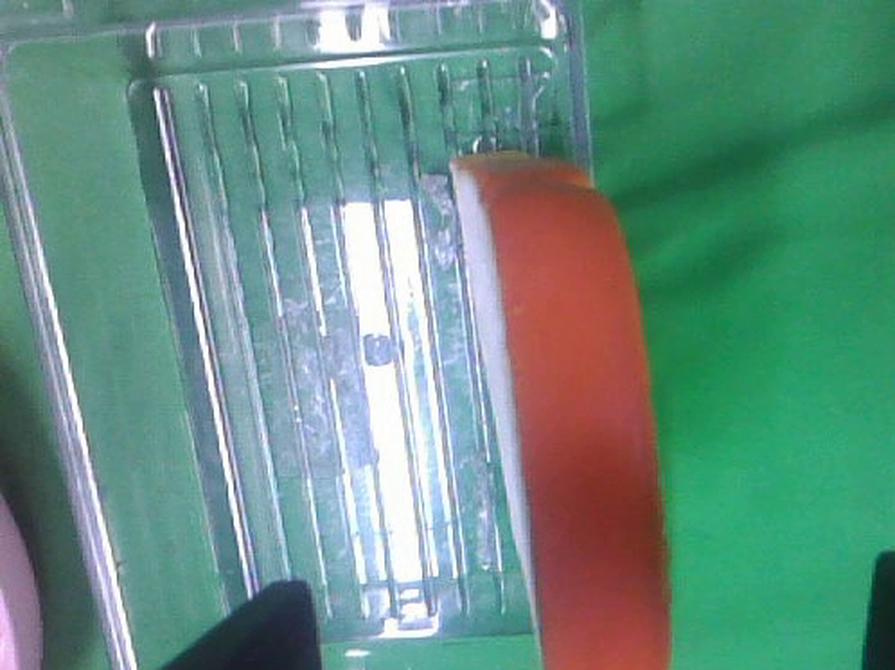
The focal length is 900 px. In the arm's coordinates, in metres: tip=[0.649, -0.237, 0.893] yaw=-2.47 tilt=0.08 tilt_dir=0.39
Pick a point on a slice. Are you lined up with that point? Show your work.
Slice: pixel (549, 268)
Going straight down, the gripper lands at: (580, 591)
Error right in the picture ~ -0.006 m
Error up in the picture ~ 0.044 m
Picture right, in the arm's axes = (cos(yaw), sin(yaw)) = (cos(-2.47), sin(-2.47)) = (-0.783, -0.622)
Picture up, in the arm's axes = (-sin(yaw), cos(yaw)) = (0.622, -0.783)
Move = error right * picture right + error up * picture up = -0.006 * (-0.783, -0.622) + 0.044 * (0.622, -0.783) = (0.032, -0.031) m
Goal = tip + move = (0.649, -0.237) + (0.032, -0.031) = (0.681, -0.268) m
Length of the move = sqrt(0.032**2 + (-0.031)**2) = 0.045 m
Lined up (within 0.02 m)? 0.045 >= 0.02, so no
